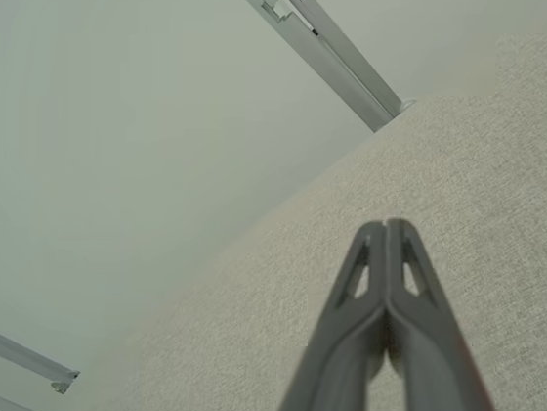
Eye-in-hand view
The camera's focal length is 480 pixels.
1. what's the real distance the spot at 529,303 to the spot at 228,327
about 10.9 inches
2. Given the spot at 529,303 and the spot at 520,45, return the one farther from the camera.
the spot at 520,45
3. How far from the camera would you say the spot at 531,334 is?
about 7.9 inches
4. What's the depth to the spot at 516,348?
about 8.0 inches
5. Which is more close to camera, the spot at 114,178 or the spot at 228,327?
the spot at 228,327
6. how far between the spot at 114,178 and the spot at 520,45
about 29.1 inches
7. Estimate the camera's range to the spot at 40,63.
about 32.0 inches
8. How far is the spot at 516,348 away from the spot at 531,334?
about 0.4 inches
